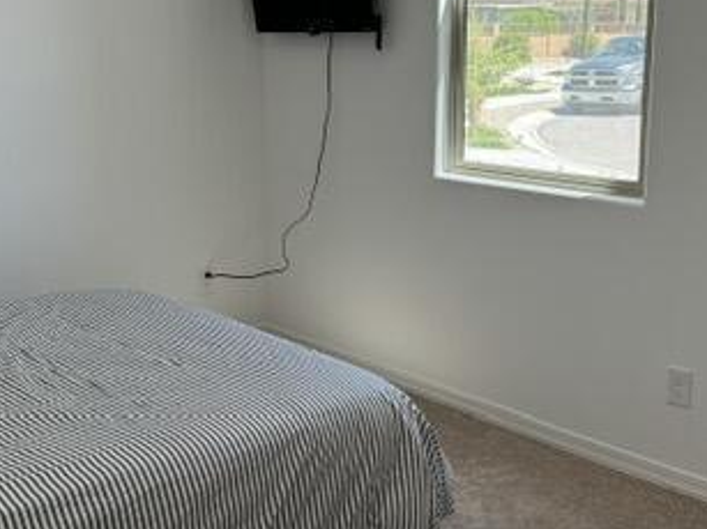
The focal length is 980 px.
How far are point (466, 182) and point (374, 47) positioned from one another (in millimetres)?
678

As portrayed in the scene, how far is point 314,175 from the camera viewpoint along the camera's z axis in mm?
4140

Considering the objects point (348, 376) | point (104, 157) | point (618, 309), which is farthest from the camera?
point (104, 157)

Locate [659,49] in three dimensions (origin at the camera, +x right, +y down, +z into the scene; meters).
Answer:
(0.92, -0.65, 2.94)

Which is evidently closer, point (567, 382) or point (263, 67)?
point (567, 382)

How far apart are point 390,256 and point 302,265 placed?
1.75 ft

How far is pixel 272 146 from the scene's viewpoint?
4.30m

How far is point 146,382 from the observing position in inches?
97.4

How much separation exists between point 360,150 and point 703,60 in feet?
4.80

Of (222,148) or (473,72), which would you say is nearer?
(473,72)

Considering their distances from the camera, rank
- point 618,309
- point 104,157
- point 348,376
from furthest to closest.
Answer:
point 104,157, point 618,309, point 348,376

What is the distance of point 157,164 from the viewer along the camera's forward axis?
4.01 metres

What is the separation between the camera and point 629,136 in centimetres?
313

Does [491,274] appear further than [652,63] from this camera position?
Yes

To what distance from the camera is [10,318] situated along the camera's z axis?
297 centimetres

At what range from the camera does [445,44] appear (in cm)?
356

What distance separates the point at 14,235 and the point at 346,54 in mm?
1470

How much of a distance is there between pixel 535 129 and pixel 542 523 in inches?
51.5

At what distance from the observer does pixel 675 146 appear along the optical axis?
9.70 feet

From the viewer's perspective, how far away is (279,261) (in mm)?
4391

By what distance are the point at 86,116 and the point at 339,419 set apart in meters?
1.98

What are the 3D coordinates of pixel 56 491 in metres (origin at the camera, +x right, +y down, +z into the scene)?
(-0.58, 0.44, 1.92)

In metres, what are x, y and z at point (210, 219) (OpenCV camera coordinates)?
(-0.62, -0.20, 4.24)
